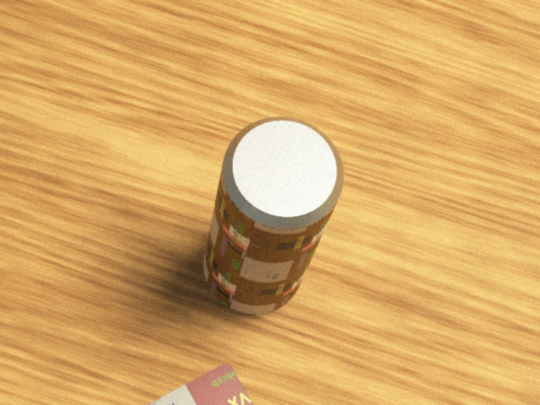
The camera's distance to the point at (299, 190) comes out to 508 mm.
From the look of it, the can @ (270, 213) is 502 mm from the camera.
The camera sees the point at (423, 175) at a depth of 667 mm.
